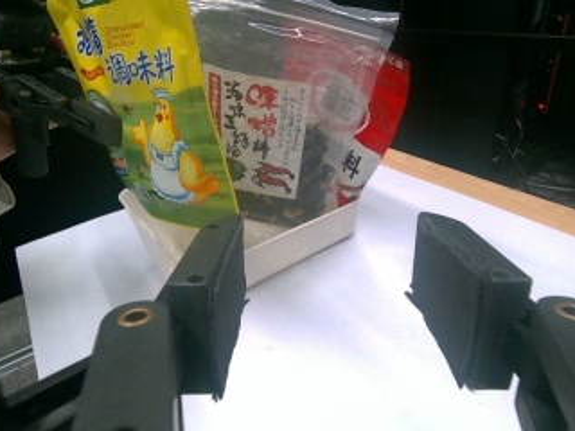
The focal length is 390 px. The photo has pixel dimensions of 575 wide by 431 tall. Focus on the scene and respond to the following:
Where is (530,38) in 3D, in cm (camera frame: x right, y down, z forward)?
(65.5, -47.6, 102.4)

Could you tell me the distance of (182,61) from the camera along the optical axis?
0.766 ft

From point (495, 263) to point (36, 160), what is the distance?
0.400 meters

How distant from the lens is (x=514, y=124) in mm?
1740

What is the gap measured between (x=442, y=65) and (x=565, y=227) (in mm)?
1298

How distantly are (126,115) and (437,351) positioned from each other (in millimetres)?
297

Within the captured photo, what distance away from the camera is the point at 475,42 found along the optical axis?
116.8 cm

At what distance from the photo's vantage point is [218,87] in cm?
35.0

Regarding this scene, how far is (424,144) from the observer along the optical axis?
1.741 m

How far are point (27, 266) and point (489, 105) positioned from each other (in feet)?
5.277

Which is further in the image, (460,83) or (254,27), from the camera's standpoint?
(460,83)

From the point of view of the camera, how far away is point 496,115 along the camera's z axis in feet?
4.991

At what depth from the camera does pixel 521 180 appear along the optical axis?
70.93 inches

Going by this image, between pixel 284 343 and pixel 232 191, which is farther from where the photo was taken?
pixel 284 343

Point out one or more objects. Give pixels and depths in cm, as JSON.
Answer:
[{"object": "yellow pouch", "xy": [157, 99], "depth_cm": 25.5}]

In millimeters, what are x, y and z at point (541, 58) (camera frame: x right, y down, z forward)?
(1149, -710, 1720)

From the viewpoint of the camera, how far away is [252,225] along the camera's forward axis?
1.444ft
